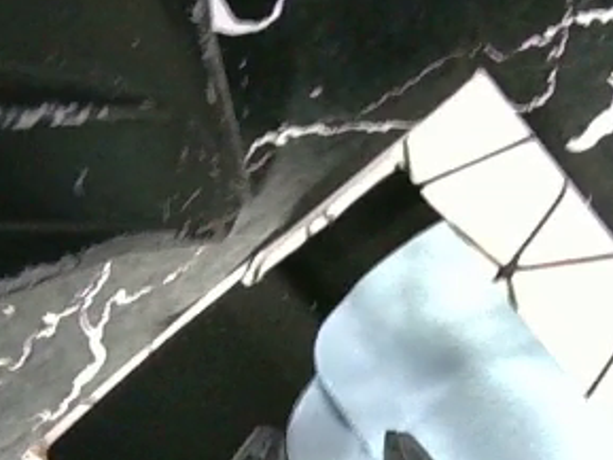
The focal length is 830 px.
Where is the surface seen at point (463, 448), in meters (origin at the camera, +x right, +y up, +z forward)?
(0.033, -0.045, 0.168)

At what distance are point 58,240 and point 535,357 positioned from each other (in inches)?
3.84

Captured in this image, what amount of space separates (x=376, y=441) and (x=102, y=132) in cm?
9.0

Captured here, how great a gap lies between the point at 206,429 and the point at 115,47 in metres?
0.097

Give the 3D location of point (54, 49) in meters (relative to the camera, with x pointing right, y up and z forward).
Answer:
(-0.031, 0.022, 0.105)

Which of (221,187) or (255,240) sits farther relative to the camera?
(255,240)

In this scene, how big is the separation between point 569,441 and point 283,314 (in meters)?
0.065

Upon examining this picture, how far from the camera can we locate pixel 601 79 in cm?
15.8

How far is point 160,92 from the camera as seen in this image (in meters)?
0.123

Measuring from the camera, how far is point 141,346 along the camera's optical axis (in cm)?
18.2

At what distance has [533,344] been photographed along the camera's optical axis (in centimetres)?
16.6

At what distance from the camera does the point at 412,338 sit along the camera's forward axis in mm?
168

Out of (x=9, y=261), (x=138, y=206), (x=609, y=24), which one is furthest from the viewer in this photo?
(x=609, y=24)

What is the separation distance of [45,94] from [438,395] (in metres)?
0.099

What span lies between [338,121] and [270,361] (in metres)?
0.052

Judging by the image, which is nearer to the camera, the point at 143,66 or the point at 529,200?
the point at 143,66

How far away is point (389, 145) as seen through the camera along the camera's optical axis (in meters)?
0.166

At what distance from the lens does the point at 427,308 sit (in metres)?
0.168

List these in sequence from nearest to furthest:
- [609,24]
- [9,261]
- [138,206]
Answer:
[9,261]
[138,206]
[609,24]

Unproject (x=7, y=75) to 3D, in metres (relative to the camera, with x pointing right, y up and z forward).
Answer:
(-0.035, 0.018, 0.102)

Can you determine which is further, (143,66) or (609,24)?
(609,24)

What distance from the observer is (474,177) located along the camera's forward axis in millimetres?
164

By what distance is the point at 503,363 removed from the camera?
16.6 centimetres
